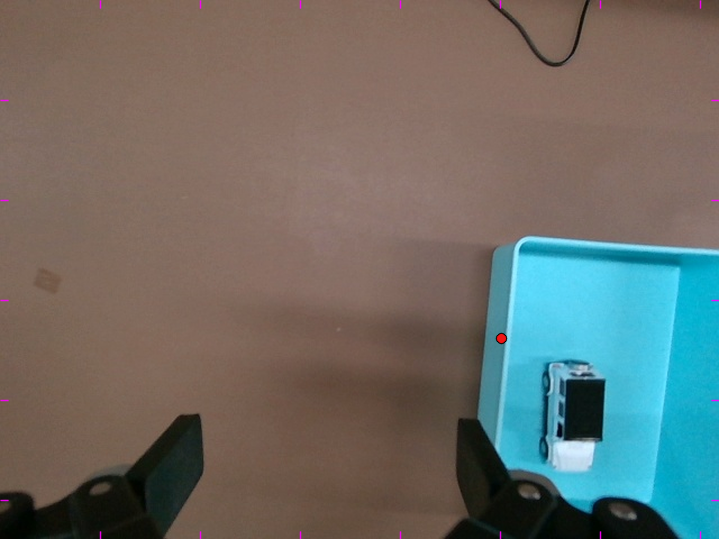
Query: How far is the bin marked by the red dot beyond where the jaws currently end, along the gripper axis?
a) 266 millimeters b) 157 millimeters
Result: a
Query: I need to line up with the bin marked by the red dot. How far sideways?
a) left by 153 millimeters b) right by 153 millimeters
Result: b
